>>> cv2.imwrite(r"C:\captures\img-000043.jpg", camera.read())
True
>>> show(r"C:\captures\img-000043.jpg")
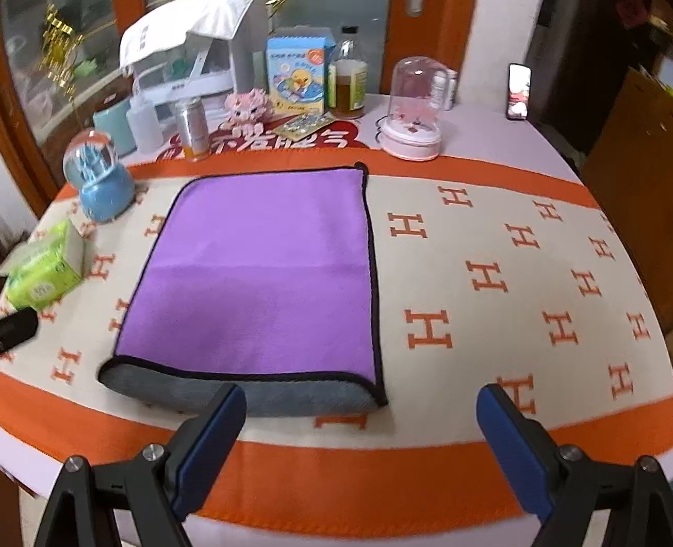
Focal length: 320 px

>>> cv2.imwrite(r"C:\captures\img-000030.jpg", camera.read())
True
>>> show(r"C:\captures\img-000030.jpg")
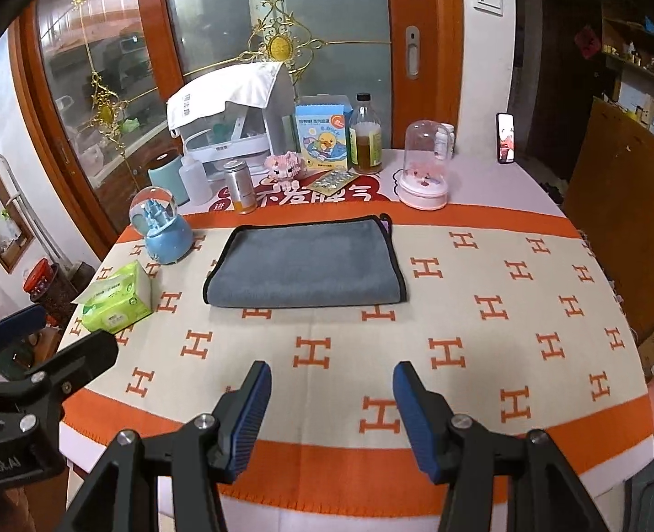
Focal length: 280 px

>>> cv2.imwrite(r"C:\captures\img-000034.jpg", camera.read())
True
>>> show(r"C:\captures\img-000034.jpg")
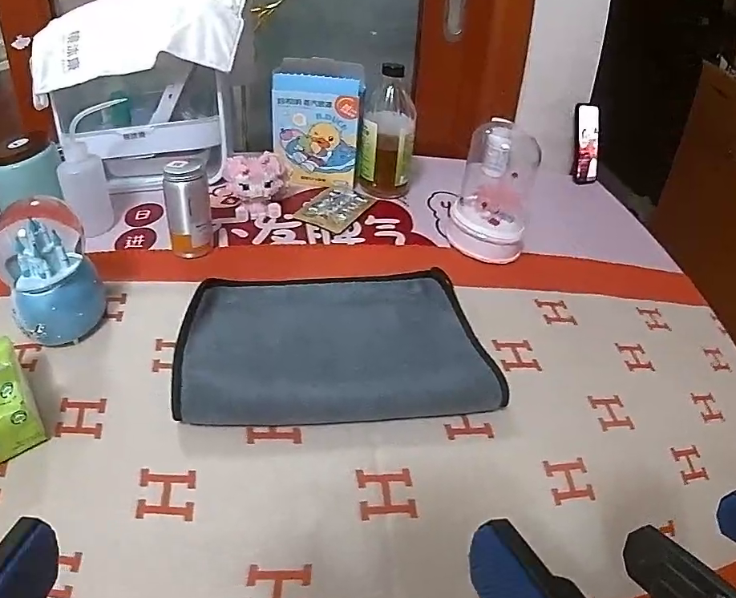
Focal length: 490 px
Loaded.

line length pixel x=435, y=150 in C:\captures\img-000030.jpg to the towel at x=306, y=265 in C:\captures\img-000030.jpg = 316 millimetres
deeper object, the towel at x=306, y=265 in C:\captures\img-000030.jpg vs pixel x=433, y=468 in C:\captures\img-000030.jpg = the towel at x=306, y=265 in C:\captures\img-000030.jpg
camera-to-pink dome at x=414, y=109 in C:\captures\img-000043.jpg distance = 439 millimetres
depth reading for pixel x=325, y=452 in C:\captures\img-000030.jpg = 253 millimetres
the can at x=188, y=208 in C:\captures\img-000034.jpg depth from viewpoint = 525 millimetres
